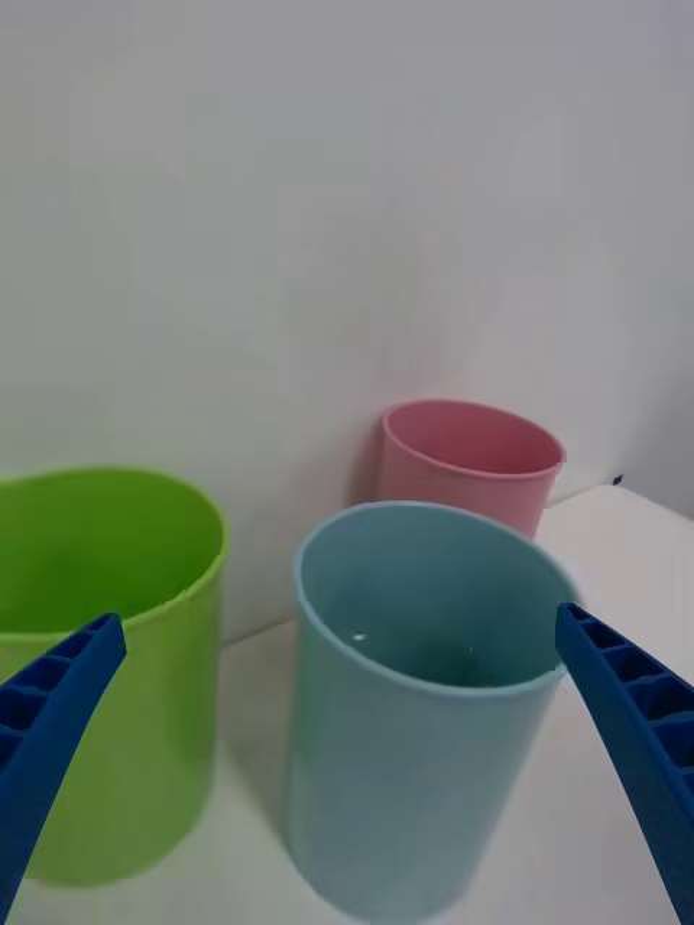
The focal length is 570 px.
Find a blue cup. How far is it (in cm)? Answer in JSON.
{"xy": [420, 694], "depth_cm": 25.4}
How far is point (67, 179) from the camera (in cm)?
31.4
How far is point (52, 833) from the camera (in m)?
0.327
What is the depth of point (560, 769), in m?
0.469
